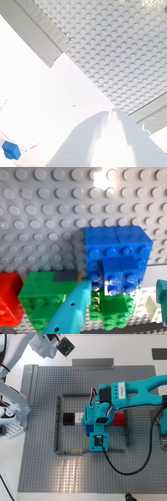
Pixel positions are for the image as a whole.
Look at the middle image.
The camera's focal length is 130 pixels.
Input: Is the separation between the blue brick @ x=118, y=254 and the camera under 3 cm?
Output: no
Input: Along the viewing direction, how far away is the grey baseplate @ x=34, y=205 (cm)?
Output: 6.5
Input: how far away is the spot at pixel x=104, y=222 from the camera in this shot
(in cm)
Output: 7.0
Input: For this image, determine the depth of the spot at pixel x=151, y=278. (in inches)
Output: 3.1
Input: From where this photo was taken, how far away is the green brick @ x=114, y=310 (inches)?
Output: 2.8
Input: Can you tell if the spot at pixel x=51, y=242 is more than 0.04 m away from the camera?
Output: yes
